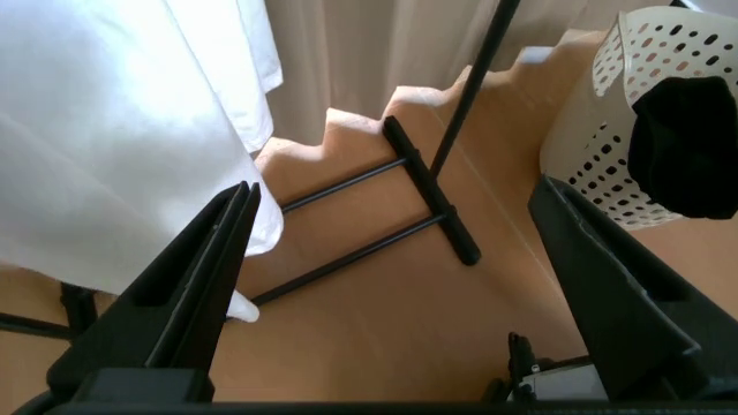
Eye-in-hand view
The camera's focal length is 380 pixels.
[request] Quick check: how far is the surface at (452, 91) from the surface at (273, 180) in cm? Round it.
[reply] 53 cm.
[request] depth from camera for the surface at (432, 393)
Report lengths in cm. Round it.
[reply] 71 cm.
[request] Between the surface at (652, 136) and the surface at (409, 342), how much farther out is the latter in cm? Round it.
[reply] 20 cm.
[request] depth check: the surface at (227, 378) beyond the surface at (408, 240)? (yes/no)
[reply] No.
[request] How far back from the lens is the surface at (452, 91) in cm? Round it.
[reply] 101 cm.
[request] For this image, determine the depth of the surface at (273, 180). Report lengths in cm. Round it.
[reply] 88 cm.
[request] What is the distance between the surface at (432, 393) and the surface at (227, 378), measured point to point in cm? Round it.
[reply] 39 cm.
